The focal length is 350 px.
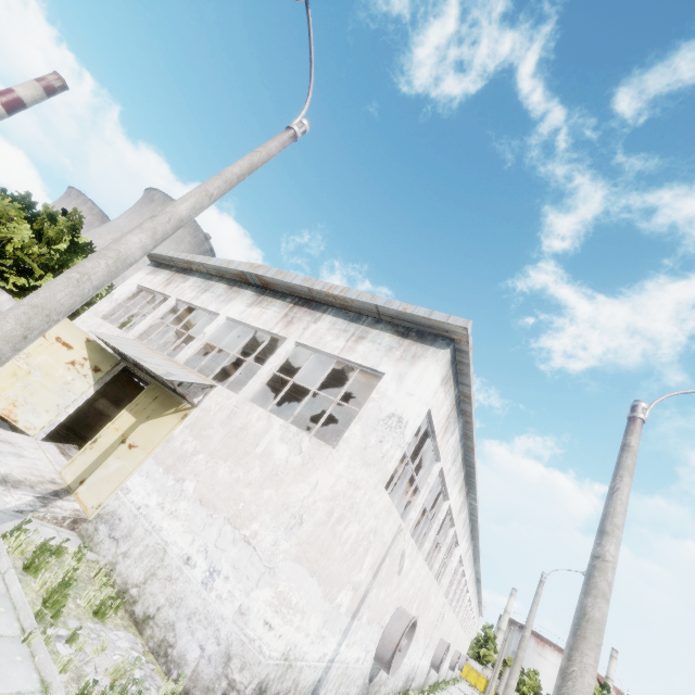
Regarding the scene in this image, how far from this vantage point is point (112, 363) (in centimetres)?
1428

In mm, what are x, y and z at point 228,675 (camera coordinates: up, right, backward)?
(-6104, -2210, -6457)

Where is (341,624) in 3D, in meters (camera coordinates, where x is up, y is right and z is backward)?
(-7.27, -0.16, -9.11)

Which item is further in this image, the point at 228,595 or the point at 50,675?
the point at 228,595

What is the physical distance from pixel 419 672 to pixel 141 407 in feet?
79.8

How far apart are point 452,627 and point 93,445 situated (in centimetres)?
3320

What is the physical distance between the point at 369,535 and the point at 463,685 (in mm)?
66869

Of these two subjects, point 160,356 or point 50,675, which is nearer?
point 50,675

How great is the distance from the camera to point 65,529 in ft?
30.4

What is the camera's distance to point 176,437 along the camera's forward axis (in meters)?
10.8

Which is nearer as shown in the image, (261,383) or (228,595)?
(228,595)

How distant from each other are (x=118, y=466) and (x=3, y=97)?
280ft

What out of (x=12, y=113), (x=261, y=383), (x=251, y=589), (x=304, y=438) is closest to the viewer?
(x=251, y=589)

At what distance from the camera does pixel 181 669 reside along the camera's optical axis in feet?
22.1

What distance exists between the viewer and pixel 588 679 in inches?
185

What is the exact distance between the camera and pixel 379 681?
14164mm

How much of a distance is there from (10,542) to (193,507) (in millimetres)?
3467

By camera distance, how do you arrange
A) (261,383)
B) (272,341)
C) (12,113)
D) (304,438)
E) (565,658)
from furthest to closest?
(12,113) → (272,341) → (261,383) → (304,438) → (565,658)

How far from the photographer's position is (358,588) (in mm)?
9406

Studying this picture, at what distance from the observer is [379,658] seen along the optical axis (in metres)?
12.4

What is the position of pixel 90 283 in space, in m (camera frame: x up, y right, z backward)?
(0.81, -3.29, -4.45)

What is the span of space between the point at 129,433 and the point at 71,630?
6215 mm

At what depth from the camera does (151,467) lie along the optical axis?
10.2m
